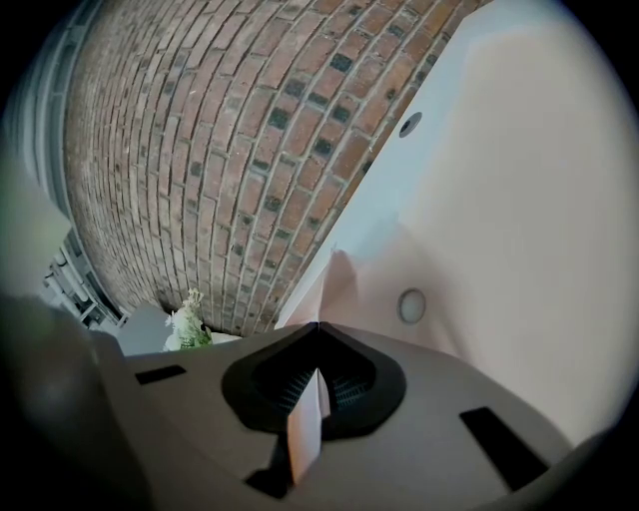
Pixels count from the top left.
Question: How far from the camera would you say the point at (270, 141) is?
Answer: About 11.5 in

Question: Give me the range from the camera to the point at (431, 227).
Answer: About 4.6 in

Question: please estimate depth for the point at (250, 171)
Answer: About 12.8 in

